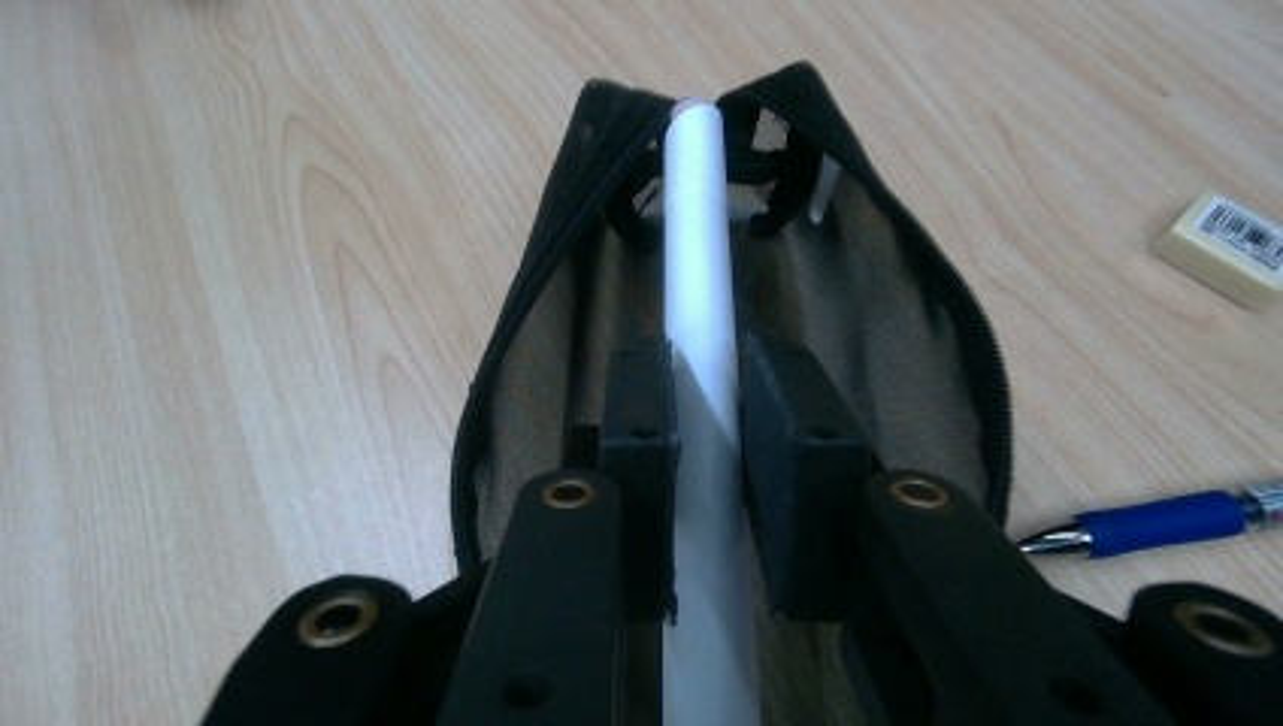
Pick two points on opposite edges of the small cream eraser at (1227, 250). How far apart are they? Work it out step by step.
Physical size ≈ 2.4 cm
Endpoints: (1210, 286), (1248, 210)
Size in pixels = √((1248 - 1210)² + (286 - 210)²) = 85 px
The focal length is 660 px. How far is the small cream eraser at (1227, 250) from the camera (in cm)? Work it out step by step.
Distance from the camera = focal length · physical size / size in pixels = 660 · 2.4 / 85 = 18.6 cm
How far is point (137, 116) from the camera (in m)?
0.257
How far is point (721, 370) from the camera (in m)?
0.102
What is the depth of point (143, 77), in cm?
26.6
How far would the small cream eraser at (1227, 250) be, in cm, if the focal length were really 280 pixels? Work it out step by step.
Distance from the camera = focal length · physical size / size in pixels = 280 · 2.4 / 85 = 7.9 cm
